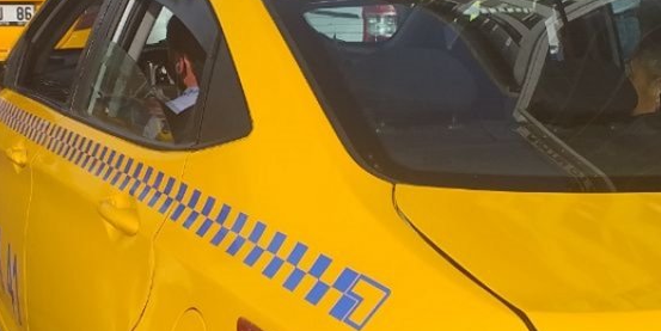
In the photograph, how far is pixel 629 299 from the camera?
5.18 ft

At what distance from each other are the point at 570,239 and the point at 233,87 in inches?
30.1

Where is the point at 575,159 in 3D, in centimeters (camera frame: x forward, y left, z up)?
(215, -43, 1)

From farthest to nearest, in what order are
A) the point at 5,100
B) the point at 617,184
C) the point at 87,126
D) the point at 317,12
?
the point at 5,100
the point at 87,126
the point at 317,12
the point at 617,184

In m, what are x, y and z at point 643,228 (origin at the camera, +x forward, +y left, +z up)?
(1.82, -0.46, -0.09)

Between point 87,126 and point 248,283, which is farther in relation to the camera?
point 87,126

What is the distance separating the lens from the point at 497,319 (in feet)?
5.05

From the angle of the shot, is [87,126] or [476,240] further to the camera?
[87,126]

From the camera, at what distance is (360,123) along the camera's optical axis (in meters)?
2.14

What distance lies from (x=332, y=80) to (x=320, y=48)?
127mm

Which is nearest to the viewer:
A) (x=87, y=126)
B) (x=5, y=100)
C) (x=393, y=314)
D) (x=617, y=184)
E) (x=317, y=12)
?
(x=393, y=314)

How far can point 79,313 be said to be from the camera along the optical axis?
8.43 feet

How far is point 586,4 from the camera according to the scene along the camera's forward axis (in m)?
2.66

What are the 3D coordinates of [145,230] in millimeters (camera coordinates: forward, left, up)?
(2258, 348, -121)

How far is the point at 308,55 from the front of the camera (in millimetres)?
2292

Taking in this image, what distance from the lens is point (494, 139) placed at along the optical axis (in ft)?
7.34

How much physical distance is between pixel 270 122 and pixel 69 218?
2.60 feet

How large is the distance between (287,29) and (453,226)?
70 centimetres

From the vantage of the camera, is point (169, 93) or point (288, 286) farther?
point (169, 93)

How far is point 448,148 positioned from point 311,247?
17.5 inches

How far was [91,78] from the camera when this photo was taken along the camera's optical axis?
120 inches

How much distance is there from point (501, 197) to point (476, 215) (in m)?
0.10

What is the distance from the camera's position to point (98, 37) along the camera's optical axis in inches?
122
